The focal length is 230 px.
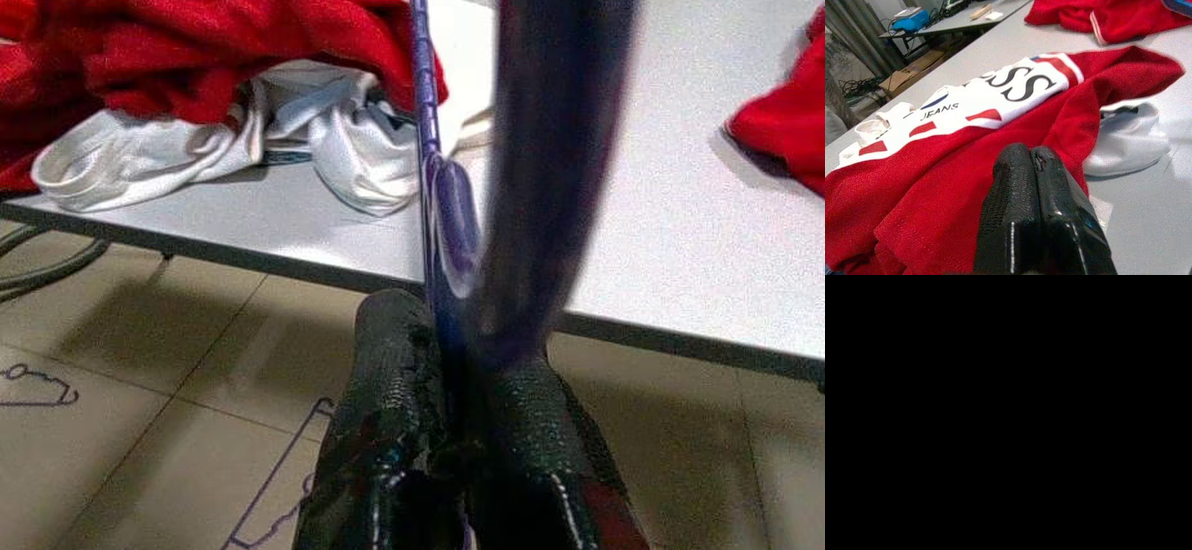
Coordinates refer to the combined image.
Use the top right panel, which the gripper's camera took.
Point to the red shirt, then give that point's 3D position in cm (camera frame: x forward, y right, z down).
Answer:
[956, 189], at (12.6, -2.9, 2.8)

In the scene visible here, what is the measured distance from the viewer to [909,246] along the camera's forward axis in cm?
10.9

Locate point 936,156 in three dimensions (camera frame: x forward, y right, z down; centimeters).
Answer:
(13.3, -4.3, 1.1)

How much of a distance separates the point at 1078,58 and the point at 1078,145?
0.09 metres

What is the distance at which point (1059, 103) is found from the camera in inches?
6.23

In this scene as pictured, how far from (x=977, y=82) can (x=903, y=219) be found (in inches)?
4.71

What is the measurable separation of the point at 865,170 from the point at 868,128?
0.563 feet

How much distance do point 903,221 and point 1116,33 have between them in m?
0.45

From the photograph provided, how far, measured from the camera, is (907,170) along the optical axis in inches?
5.07

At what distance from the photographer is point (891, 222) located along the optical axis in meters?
0.12

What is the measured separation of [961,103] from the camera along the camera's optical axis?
169mm

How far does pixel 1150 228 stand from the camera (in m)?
0.19

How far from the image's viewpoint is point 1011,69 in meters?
0.19

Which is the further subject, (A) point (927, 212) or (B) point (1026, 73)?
(B) point (1026, 73)

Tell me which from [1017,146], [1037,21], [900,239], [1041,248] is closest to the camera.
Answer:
[1041,248]

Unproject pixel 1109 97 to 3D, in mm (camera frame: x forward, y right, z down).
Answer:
(170, 72, -29)

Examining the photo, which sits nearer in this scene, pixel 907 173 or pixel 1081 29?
pixel 907 173

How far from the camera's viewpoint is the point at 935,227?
11.3cm
